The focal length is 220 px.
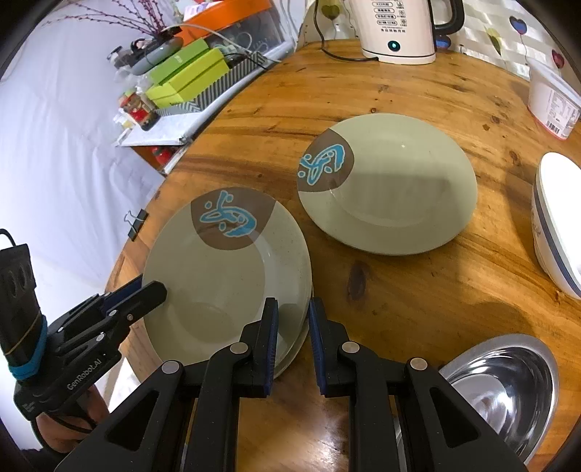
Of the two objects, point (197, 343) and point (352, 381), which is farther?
point (197, 343)

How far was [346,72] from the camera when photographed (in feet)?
0.887

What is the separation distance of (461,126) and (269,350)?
0.898 feet

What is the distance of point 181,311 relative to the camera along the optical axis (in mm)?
159

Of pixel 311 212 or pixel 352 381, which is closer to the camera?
pixel 352 381

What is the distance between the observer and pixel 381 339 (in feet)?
0.421

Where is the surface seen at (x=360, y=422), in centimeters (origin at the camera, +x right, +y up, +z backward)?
(1.8, -4.6, -4.3)

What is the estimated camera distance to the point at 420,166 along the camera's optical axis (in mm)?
156

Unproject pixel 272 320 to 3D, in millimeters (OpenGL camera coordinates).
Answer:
(-8, -33, -97)

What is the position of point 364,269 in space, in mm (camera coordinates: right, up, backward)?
(53, -16, -152)

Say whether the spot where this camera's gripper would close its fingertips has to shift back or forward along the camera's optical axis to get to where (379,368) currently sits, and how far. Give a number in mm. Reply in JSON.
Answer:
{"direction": "back", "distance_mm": 67}

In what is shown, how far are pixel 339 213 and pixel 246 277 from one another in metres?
0.081

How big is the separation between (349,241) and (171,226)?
0.490 feet

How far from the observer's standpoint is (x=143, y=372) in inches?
7.21

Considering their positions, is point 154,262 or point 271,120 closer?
point 154,262

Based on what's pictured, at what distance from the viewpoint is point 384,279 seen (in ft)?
0.472

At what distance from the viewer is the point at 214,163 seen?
272mm

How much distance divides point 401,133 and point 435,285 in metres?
0.137

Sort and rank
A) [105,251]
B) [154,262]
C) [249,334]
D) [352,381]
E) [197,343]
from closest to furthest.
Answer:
[352,381]
[249,334]
[197,343]
[154,262]
[105,251]

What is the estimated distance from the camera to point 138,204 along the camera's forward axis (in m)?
0.946

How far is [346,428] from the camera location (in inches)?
4.30

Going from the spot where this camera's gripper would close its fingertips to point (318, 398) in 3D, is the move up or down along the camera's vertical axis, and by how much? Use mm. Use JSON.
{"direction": "down", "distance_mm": 67}

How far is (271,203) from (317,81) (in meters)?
0.273

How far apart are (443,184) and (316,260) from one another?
0.120 m

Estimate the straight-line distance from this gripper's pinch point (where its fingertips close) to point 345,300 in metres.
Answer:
0.042

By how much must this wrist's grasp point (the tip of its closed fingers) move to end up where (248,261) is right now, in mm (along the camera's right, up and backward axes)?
(-30, 26, -24)

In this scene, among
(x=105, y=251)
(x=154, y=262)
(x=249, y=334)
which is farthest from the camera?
(x=105, y=251)
